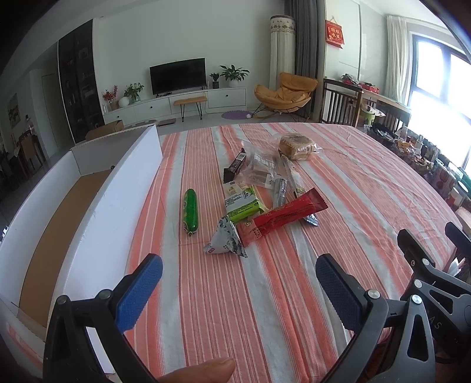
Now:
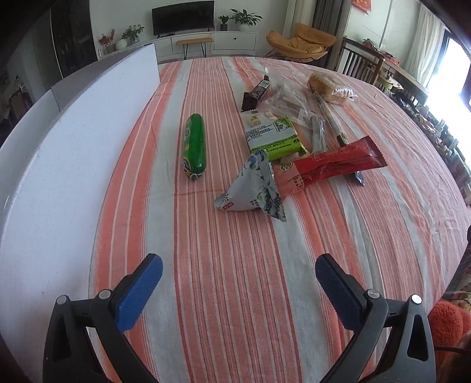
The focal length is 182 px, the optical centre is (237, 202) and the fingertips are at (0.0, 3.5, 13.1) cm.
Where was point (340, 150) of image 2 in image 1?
[286, 206]
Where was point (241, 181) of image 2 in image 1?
[217, 235]
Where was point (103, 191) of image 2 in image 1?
[129, 243]
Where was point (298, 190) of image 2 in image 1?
[257, 237]
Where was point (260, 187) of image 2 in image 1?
[228, 237]
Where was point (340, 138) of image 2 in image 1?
[295, 193]
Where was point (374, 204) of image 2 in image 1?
[326, 238]
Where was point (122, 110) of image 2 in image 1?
[138, 186]
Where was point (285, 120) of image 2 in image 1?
[250, 189]
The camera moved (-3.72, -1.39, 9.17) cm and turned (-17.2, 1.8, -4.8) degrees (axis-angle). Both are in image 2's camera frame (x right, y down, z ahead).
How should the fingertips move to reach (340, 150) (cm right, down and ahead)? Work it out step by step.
In image 1: (286, 206)
Lens distortion: too large to triangulate
Depth by eye ≈ 15.2 cm
Right of the camera ≈ 10.0 cm
Down from the camera ≈ -5.0 cm
From the fingertips = (right, down, depth) - fingertips = (10.0, -5.0, 15.2) - (0.0, 3.5, 13.1) = (10.0, -8.5, 2.1) cm
Between the fingers? no
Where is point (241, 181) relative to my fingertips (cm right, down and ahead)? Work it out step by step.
In image 1: (217, 235)
Lens distortion: small
With the camera's turn undone = (217, 235) rotated by (17.2, -1.8, 4.8) degrees = (211, 178)
Disparity in x = 211 - 241 = -30 px
Pixels from centre = 211 - 237 = -26 px
Depth = (focal length · move right - pixels from centre · move ahead) / disparity = (182 · (-3.72) - (-26) · 9.17) / (-30) = (-677.04 - (-238.42)) / (-30) = -438.62 / (-30) = 14.6 cm
Right of the camera = (x - centre x) · depth / focal length = (241 - 237) · 14.6 / 182 = 0.3 cm
Down from the camera = (y - centre y) · depth / focal length = (181 - 202) · 14.6 / 182 = -1.7 cm
From the fingertips = (right, down, depth) - fingertips = (0.3, -1.7, 14.6) - (0.0, 3.5, 13.1) = (0.3, -5.2, 1.5) cm
Between the fingers? no
